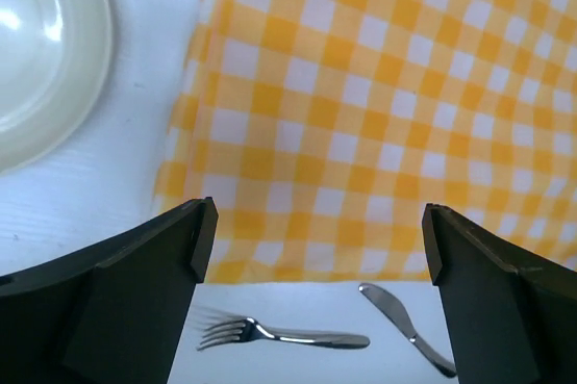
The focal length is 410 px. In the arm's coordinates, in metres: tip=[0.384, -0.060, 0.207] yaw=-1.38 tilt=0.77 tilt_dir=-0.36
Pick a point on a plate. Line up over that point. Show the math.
Plate: pixel (42, 37)
Going straight down, the gripper lands at: (216, 132)
Error right in the picture ≈ -0.104 m
Error up in the picture ≈ 0.068 m
Picture right, in the arm's axes = (cos(yaw), sin(yaw)) = (cos(-1.38), sin(-1.38)) = (0.190, -0.982)
Picture up, in the arm's axes = (-sin(yaw), cos(yaw)) = (0.982, 0.190)
Move = error right * picture right + error up * picture up = -0.104 * (0.190, -0.982) + 0.068 * (0.982, 0.190) = (0.047, 0.115) m
Target = tip + move = (0.384, -0.060) + (0.047, 0.115) = (0.431, 0.055) m
Distance to move = sqrt(0.047^2 + 0.115^2) = 0.124 m
Already lined up (within 0.02 m)? 0.124 >= 0.02, so no
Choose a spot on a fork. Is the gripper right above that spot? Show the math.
Fork: pixel (281, 335)
Going straight down, the gripper lands at: (216, 132)
Error right in the picture ≈ 0.050 m
Error up in the picture ≈ -0.204 m
Picture right, in the arm's axes = (cos(yaw), sin(yaw)) = (cos(-1.38), sin(-1.38)) = (0.190, -0.982)
Picture up, in the arm's axes = (-sin(yaw), cos(yaw)) = (0.982, 0.190)
Move = error right * picture right + error up * picture up = 0.050 * (0.190, -0.982) + (-0.204) * (0.982, 0.190) = (-0.191, -0.088) m
Target = tip + move = (0.384, -0.060) + (-0.191, -0.088) = (0.193, -0.148) m
Distance to move = sqrt((-0.191)^2 + (-0.088)^2) = 0.210 m
Lined up (within 0.02 m)? 0.210 >= 0.02, so no
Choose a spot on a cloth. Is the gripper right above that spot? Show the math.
Cloth: pixel (417, 90)
Going straight down, the gripper lands at: (216, 132)
Error right in the picture ≈ 0.183 m
Error up in the picture ≈ 0.028 m
Picture right, in the arm's axes = (cos(yaw), sin(yaw)) = (cos(-1.38), sin(-1.38)) = (0.190, -0.982)
Picture up, in the arm's axes = (-sin(yaw), cos(yaw)) = (0.982, 0.190)
Move = error right * picture right + error up * picture up = 0.183 * (0.190, -0.982) + 0.028 * (0.982, 0.190) = (0.062, -0.174) m
Target = tip + move = (0.384, -0.060) + (0.062, -0.174) = (0.446, -0.234) m
Distance to move = sqrt(0.062^2 + (-0.174)^2) = 0.185 m
Lined up (within 0.02 m)? 0.185 >= 0.02, so no
